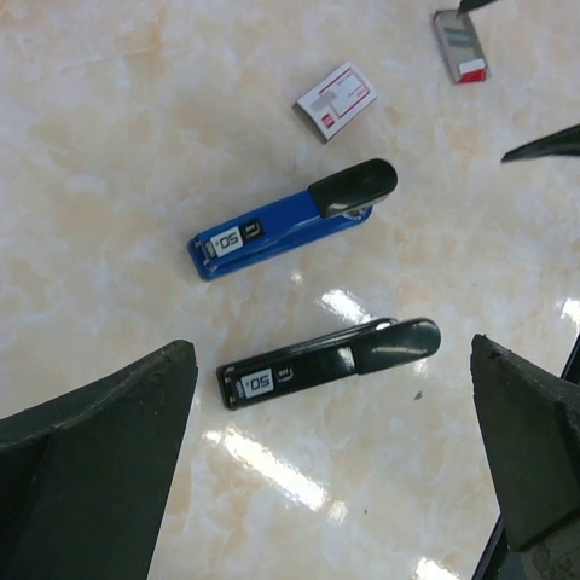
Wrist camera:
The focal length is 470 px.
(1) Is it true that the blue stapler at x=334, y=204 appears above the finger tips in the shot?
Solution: yes
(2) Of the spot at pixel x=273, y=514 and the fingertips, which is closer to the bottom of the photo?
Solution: the spot at pixel x=273, y=514
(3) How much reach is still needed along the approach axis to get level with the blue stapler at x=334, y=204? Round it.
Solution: 7 inches
